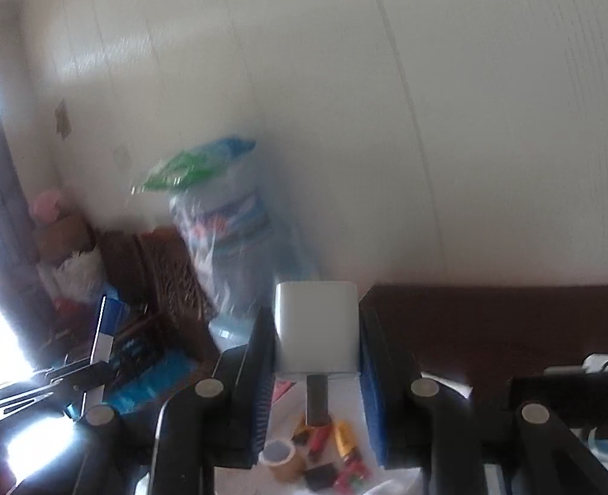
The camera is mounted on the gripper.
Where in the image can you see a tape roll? 282,460
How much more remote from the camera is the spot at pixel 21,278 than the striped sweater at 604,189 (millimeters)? Striped sweater not found.
